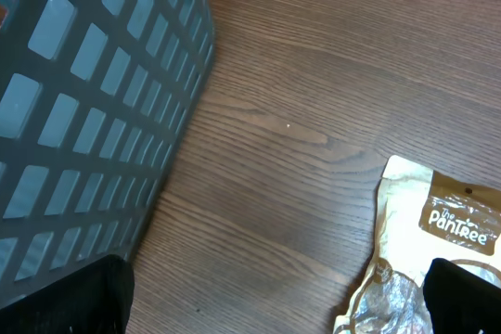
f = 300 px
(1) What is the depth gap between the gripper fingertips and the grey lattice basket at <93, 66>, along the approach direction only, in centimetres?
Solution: 8.8
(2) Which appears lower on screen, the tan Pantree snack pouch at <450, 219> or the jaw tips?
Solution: the jaw tips
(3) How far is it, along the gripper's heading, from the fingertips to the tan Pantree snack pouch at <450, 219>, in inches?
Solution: 6.2
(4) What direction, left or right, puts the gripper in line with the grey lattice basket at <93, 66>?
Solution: left
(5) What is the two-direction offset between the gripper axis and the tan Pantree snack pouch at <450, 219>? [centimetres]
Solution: 16.4 to the right, 9.2 down
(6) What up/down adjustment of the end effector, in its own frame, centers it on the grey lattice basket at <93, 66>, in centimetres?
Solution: 5.2 up
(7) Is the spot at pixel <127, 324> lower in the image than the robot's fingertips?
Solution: yes
